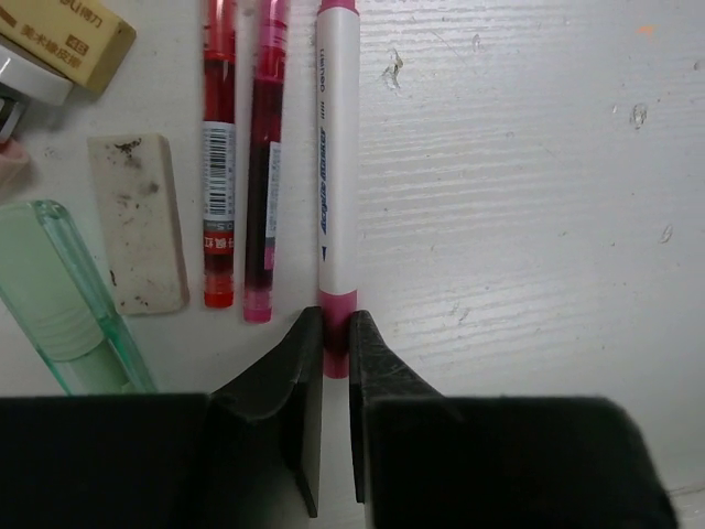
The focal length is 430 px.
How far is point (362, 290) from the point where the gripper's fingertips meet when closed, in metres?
0.013

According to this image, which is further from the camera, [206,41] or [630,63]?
[630,63]

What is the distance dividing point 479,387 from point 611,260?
0.226ft

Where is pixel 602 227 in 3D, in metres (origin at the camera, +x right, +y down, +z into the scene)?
(0.091, -0.016, 0.158)

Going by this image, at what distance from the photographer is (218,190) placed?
0.440ft

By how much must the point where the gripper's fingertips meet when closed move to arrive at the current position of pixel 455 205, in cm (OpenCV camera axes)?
(4.1, -3.9, 0.0)

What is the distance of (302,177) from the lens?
0.465 ft

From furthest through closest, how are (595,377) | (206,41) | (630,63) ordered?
1. (595,377)
2. (630,63)
3. (206,41)

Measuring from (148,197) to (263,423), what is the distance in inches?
4.11

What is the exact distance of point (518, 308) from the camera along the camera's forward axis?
0.526 feet

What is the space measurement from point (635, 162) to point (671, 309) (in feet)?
0.199

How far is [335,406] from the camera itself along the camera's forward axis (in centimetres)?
15.9

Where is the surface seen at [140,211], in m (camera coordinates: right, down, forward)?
(-0.064, -0.018, 0.127)

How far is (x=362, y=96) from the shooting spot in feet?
0.456

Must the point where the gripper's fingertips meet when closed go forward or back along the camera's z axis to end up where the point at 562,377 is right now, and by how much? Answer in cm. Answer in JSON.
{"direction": "forward", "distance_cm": 1.9}

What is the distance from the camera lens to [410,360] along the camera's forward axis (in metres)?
0.159

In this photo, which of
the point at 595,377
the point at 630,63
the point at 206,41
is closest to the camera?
the point at 206,41

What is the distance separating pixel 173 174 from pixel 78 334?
0.057m

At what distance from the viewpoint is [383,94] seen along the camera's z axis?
140 millimetres

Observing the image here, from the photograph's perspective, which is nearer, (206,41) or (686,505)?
(206,41)

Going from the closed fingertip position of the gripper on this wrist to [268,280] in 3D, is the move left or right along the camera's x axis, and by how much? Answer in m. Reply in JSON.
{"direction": "left", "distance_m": 0.023}

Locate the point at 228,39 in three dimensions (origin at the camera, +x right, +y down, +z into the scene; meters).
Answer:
(-0.038, -0.069, 0.127)

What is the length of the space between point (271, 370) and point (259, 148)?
0.074m

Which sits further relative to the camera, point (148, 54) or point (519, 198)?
point (519, 198)

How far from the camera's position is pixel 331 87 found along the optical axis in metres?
0.133

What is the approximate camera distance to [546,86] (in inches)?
5.73

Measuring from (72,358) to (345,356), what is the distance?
0.087m
